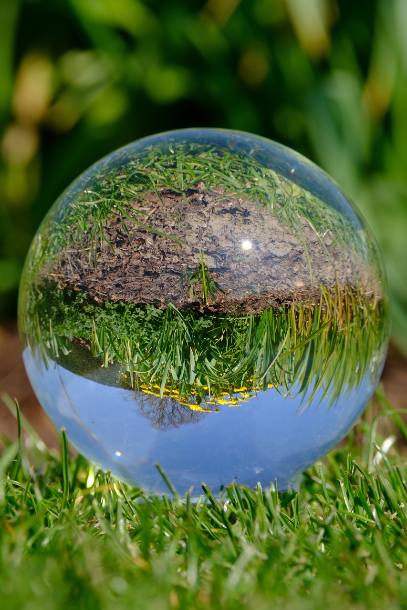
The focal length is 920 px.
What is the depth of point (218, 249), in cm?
19.2
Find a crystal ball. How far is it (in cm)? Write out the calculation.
Pixel: (205, 311)
Opposite edges: (19, 299), (389, 324)
Apparent span = sqrt((389 - 19)**2 + (324 - 299)**2) = 371 px
Real span ~ 8.0 cm
Depth = focal length * real span / apparent span = 920 * 8.0 / 371 = 19.8 cm
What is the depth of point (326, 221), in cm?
20.7
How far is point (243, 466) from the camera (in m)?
0.206
